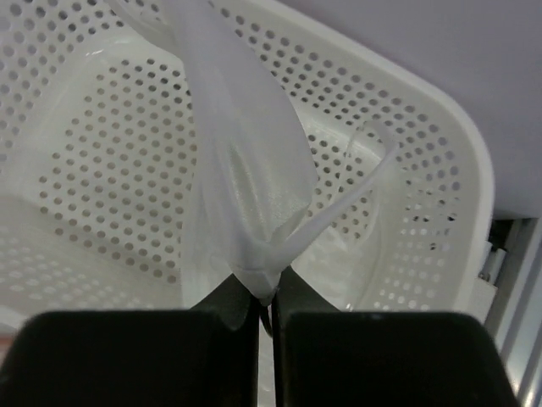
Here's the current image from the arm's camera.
**Question:** What's the distance to the spot at (x=503, y=121) from the camera position? Tell me briefly.
**Answer:** Seen from the camera, the spot at (x=503, y=121) lies at a depth of 0.233 meters.

**Question:** camera to the white plastic lattice basket at (x=440, y=145) distance pls
Tell me briefly.
**Answer:** The white plastic lattice basket at (x=440, y=145) lies at roughly 0.240 meters from the camera.

**Question:** Has the spot at (x=405, y=113) got more than 0.16 meters of space between it and the camera? Yes or no?
**Answer:** Yes.

